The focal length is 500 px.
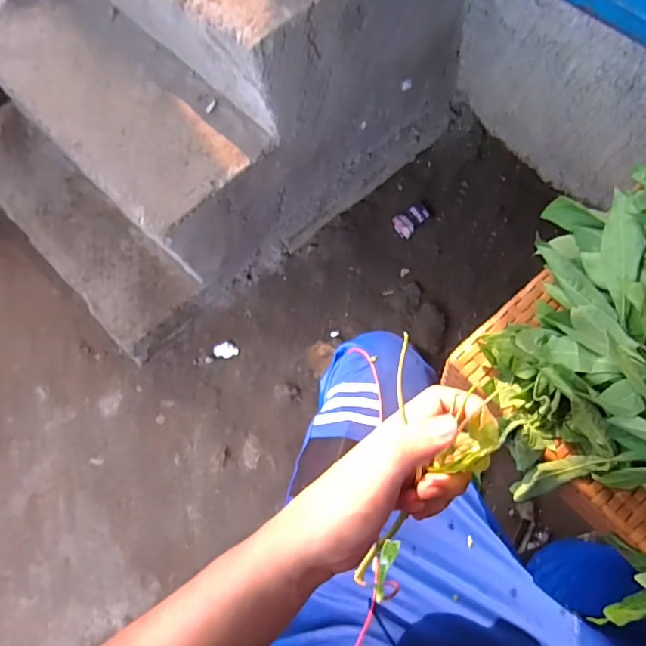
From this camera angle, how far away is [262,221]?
1216 mm

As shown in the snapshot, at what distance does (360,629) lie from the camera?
417 mm

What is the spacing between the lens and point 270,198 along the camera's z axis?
1.186 metres

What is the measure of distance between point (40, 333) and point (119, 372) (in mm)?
233

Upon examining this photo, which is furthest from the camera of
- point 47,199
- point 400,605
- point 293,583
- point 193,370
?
point 47,199

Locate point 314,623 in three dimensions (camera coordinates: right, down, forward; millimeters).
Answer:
(-7, 271, 427)

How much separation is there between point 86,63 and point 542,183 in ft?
3.682

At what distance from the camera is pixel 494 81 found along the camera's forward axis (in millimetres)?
1229

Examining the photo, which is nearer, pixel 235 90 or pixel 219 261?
pixel 235 90

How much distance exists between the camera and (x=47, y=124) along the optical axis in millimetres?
1187

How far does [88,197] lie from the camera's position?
53.83 inches

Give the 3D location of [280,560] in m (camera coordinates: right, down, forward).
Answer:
(-0.024, 0.142, 0.288)

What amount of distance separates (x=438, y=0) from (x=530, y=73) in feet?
0.833

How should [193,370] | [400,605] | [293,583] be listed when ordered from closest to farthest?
[293,583]
[400,605]
[193,370]

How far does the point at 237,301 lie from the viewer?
1.259 metres

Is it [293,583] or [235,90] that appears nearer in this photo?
[293,583]

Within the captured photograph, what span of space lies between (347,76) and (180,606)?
1049mm

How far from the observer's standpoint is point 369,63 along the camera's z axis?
3.651 ft

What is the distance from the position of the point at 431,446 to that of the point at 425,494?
63mm

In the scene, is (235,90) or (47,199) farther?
(47,199)

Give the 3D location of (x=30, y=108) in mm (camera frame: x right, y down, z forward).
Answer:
(-635, -466, 1218)

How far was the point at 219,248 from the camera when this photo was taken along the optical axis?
1170 mm

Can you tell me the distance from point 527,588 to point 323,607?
0.648ft
